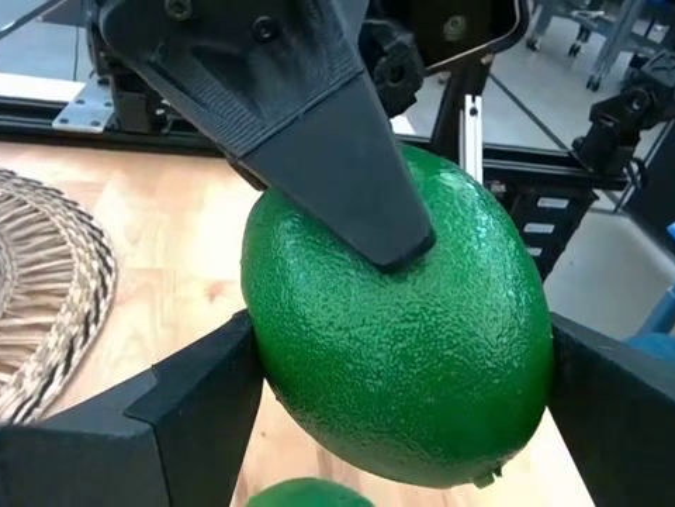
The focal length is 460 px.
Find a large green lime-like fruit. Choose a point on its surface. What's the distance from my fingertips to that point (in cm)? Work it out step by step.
Where the fingertips would meet: pixel (395, 338), depth ~ 11.0 cm
Large green lime-like fruit: pixel (408, 354), depth ~ 8.1 cm
Ahead = object depth - fingertip depth = 8.1 - 11.0 = -2.9 cm
Right of the fingertips ~ 0.0 cm
Down from the fingertips ~ -0.2 cm
Straight-line distance = sqrt(ahead**2 + right**2 + down**2) = sqrt((-2.9)**2 + 0.0**2 + (-0.2)**2) = 2.9 cm
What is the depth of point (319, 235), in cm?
8.9
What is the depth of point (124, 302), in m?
0.339
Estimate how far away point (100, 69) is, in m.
0.474
